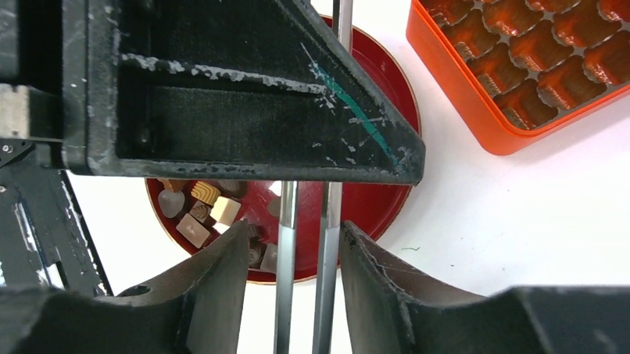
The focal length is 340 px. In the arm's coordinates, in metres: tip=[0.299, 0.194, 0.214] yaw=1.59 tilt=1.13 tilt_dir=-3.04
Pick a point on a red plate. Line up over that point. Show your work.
Red plate: at (373, 202)
Spot straight below the gripper: (293, 226)
Gap right in the picture ≈ 0.045 m
Gap up in the picture ≈ 0.047 m
Picture right, in the arm's axes = (cos(yaw), sin(yaw)) = (cos(1.59), sin(1.59)) = (-0.019, 1.000)
Picture up, in the arm's axes = (-sin(yaw), cos(yaw)) = (-1.000, -0.019)
Move = gap right · picture right + gap up · picture up = 0.045 · (-0.019, 1.000) + 0.047 · (-1.000, -0.019) = (-0.048, 0.044) m
Target = tip + move = (0.299, 0.194) + (-0.048, 0.044) = (0.251, 0.238) m
Distance to move = √((-0.048)² + 0.044²) = 0.065 m
Lined up before the move (within 0.02 m)? 0.065 ≥ 0.02, so no
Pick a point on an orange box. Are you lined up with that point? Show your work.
Orange box: at (502, 137)
Spot straight below the gripper: (293, 226)
Gap right in the picture ≈ 0.160 m
Gap up in the picture ≈ 0.095 m
Picture right, in the arm's axes = (cos(yaw), sin(yaw)) = (cos(1.59), sin(1.59)) = (-0.019, 1.000)
Picture up, in the arm's axes = (-sin(yaw), cos(yaw)) = (-1.000, -0.019)
Move = gap right · picture right + gap up · picture up = 0.160 · (-0.019, 1.000) + 0.095 · (-1.000, -0.019) = (-0.098, 0.158) m
Target = tip + move = (0.299, 0.194) + (-0.098, 0.158) = (0.201, 0.352) m
Distance to move = √((-0.098)² + 0.158²) = 0.186 m
Lined up (within 0.02 m)? 0.186 ≥ 0.02, so no
